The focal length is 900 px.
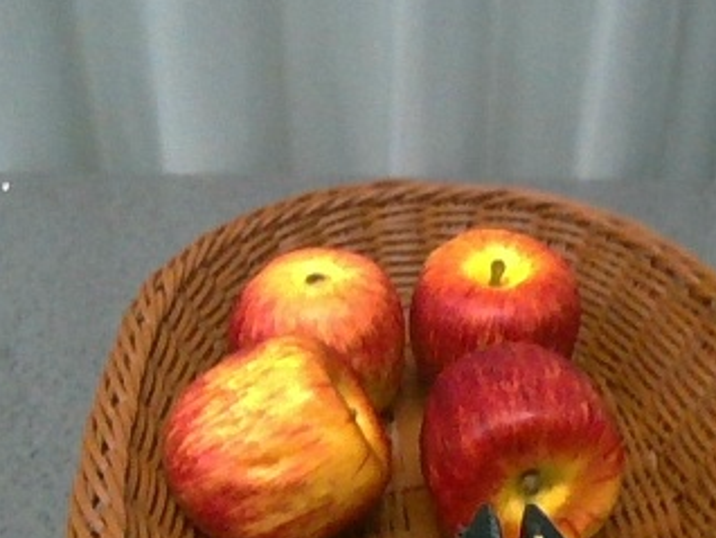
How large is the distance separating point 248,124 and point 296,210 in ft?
0.811

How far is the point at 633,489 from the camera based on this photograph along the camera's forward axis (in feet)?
1.067

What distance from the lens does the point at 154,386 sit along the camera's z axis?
1.041 feet

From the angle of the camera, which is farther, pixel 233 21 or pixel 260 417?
pixel 233 21

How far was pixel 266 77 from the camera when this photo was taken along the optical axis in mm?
646

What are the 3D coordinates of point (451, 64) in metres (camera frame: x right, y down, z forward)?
(0.065, -0.140, 0.626)

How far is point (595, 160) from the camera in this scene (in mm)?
641

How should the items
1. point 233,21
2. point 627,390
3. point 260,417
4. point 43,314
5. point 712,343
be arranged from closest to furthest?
1. point 260,417
2. point 712,343
3. point 627,390
4. point 43,314
5. point 233,21

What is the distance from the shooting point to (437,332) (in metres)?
0.335

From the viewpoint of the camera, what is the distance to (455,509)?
278mm

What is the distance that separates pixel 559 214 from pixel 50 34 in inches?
15.72

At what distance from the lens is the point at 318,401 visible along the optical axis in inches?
10.69

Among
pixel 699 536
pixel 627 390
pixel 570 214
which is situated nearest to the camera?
pixel 699 536

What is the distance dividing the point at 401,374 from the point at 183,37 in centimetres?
33.1

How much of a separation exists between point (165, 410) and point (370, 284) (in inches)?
3.41

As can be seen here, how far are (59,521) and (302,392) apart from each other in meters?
0.123

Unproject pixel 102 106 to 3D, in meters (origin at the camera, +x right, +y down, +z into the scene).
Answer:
(-0.182, -0.115, 0.664)

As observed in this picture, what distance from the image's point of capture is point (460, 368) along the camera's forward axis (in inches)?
11.51

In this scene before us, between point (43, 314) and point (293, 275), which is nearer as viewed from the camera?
point (293, 275)

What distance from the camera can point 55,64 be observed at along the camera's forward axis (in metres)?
0.646

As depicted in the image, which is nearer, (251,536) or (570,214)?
(251,536)

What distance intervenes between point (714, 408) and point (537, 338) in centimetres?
7.0

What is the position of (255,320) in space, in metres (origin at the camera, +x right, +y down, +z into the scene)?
(-0.037, 0.019, 0.329)
